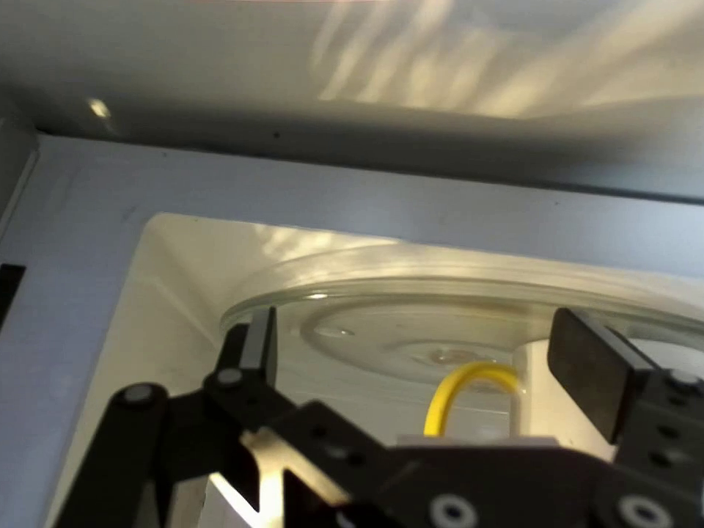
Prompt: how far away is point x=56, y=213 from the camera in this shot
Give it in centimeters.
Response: 17.4

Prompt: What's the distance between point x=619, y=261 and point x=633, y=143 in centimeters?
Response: 4.1

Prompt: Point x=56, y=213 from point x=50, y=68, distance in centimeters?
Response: 5.3

